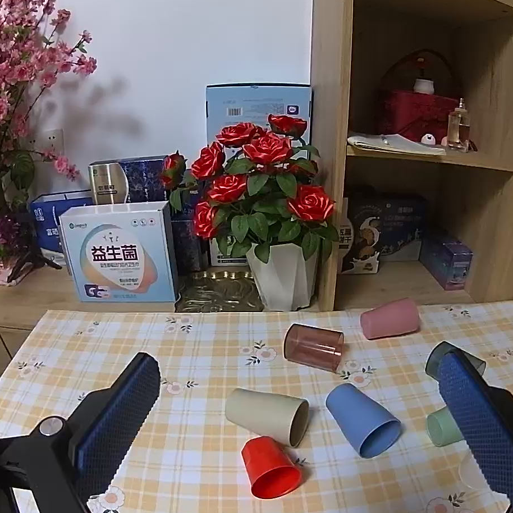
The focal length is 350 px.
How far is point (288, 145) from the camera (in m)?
0.551
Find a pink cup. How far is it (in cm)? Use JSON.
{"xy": [397, 317], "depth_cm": 65.0}
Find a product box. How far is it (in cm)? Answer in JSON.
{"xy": [119, 249], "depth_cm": 73.1}
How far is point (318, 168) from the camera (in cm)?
75.0
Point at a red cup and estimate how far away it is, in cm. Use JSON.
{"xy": [275, 485], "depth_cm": 36.8}
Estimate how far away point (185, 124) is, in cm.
90.7
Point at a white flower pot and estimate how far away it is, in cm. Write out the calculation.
Location: (285, 282)
Endpoints: (253, 277), (314, 277)
Span in the image = 314 - 253 = 61 px
True span ~ 13.2 cm
Depth = focal length * true span / span in the image = 350 * 13.2 / 61 = 75.7 cm
